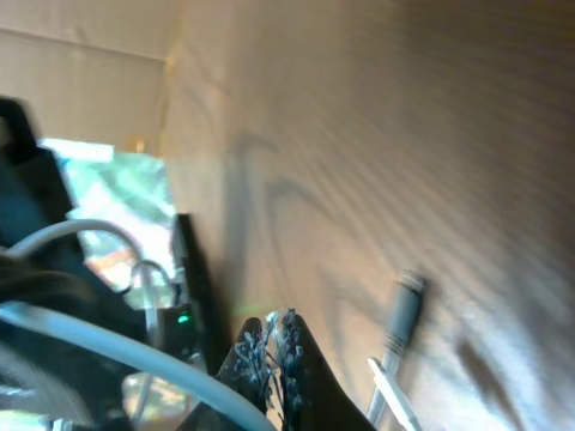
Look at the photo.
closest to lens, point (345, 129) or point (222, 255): Point (345, 129).
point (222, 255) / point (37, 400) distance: 34.4 centimetres.
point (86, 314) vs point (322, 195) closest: Point (86, 314).
